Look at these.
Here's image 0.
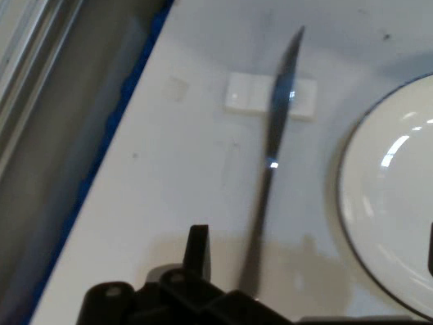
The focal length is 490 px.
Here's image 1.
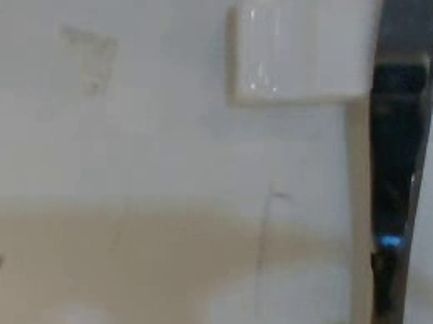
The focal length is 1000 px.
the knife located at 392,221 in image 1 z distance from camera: 30.1 cm
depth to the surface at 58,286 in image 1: 31.6 cm
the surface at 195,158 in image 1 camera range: 31.3 cm
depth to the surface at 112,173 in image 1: 31.6 cm
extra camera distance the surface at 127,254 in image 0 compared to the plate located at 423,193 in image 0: 5.6 cm
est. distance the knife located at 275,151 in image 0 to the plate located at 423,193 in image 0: 11.6 cm
